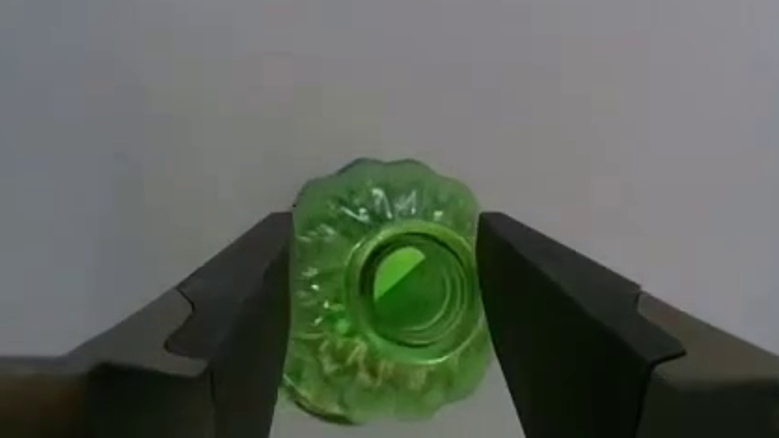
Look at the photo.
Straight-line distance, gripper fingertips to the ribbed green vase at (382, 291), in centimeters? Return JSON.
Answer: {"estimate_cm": 1.0}
